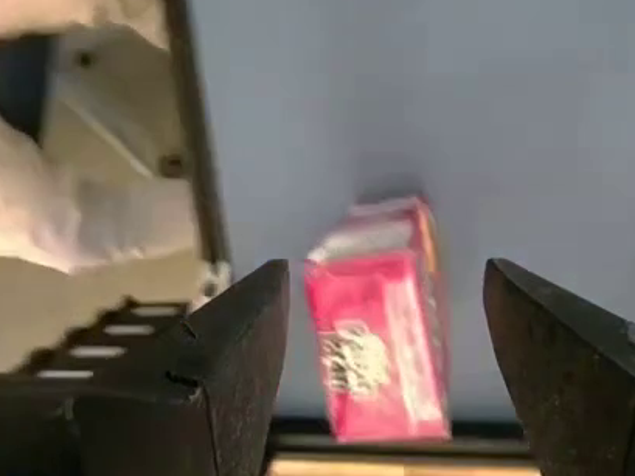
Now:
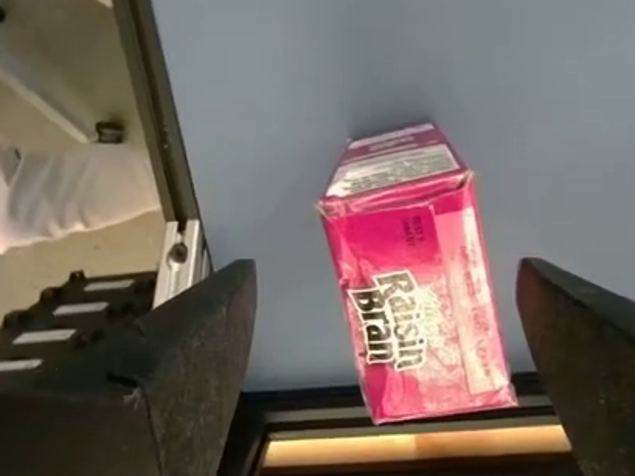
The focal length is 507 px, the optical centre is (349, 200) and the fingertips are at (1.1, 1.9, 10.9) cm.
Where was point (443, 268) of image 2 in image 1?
[390, 322]
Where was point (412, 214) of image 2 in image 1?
[369, 279]
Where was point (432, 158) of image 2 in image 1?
[392, 234]
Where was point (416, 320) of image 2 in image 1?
[369, 360]
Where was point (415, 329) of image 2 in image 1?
[367, 367]
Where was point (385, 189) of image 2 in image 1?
[351, 257]
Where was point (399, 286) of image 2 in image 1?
[357, 333]
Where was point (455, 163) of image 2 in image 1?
[409, 239]
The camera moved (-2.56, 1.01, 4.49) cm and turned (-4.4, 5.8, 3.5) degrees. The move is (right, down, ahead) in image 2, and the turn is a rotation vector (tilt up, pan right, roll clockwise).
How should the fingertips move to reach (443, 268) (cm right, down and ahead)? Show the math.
In image 1: (390, 322)
Lens distortion: small
With the camera's turn undone = (390, 322) rotated by (4.4, -5.8, -3.5) degrees = (344, 280)
Shift in x = 344 - 443 = -99 px
Pixels from centre = 344 - 349 = -5 px
Depth = (focal length * move right - pixels from centre * move ahead) / shift = (507 * (-2.56) - (-5) * 4.49) / (-99) = (-1297.92 - (-22.45)) / (-99) = -1275.47 / (-99) = 12.9 cm
Right of the camera = (x - centre x) * depth / focal length = (443 - 349) * 12.9 / 507 = 2.4 cm
Down from the camera = (y - centre y) * depth / focal length = (268 - 200) * 12.9 / 507 = 1.7 cm
From the fingertips = (right, down, depth) - fingertips = (2.4, 1.7, 12.9) - (1.1, 1.9, 10.9) = (1.3, -0.2, 2.0) cm
Between the fingers? no
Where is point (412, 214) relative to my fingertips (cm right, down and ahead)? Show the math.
In image 1: (369, 279)
Lens distortion: small
With the camera's turn undone = (369, 279) rotated by (4.4, -5.8, -3.5) degrees = (321, 240)
Shift in x = 321 - 412 = -91 px
Pixels from centre = 321 - 349 = -28 px
Depth = (focal length * move right - pixels from centre * move ahead) / shift = (507 * (-2.56) - (-28) * 4.49) / (-91) = (-1297.92 - (-125.72)) / (-91) = -1172.2 / (-91) = 12.9 cm
Right of the camera = (x - centre x) * depth / focal length = (412 - 349) * 12.9 / 507 = 1.6 cm
Down from the camera = (y - centre y) * depth / focal length = (214 - 200) * 12.9 / 507 = 0.4 cm
From the fingertips = (right, down, depth) - fingertips = (1.6, 0.4, 12.9) - (1.1, 1.9, 10.9) = (0.5, -1.5, 2.0) cm
Between the fingers? no
